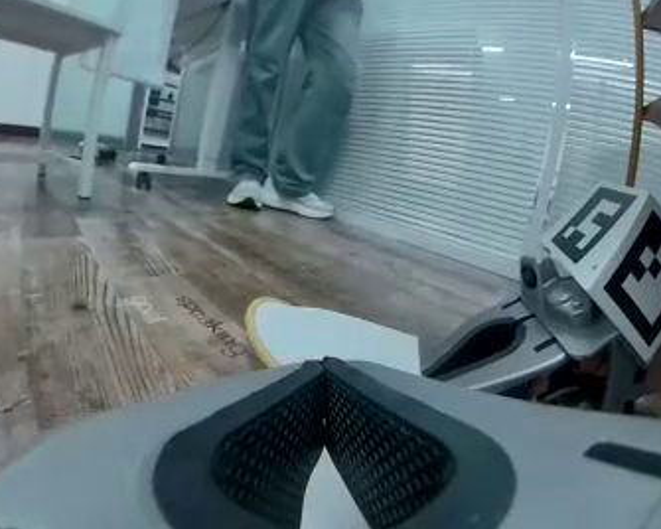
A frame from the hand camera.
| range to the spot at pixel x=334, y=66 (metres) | 0.78 |
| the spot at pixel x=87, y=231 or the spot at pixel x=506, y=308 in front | spot at pixel x=506, y=308 |
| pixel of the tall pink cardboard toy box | tall pink cardboard toy box not visible |
